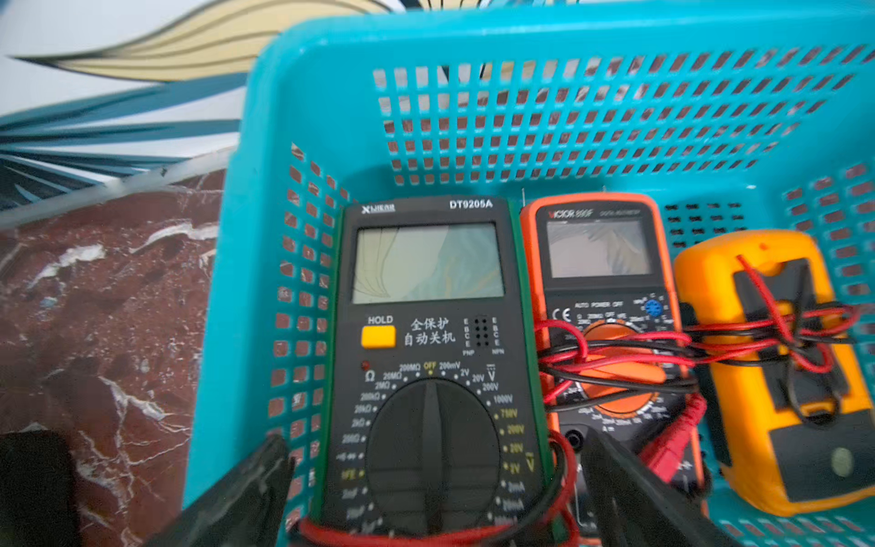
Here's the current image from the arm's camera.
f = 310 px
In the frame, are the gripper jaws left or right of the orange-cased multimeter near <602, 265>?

left

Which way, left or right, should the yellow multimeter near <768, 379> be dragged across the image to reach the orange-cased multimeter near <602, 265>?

left

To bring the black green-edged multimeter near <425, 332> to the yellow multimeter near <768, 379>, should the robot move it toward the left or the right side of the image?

right

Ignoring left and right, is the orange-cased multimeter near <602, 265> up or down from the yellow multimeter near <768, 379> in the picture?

up

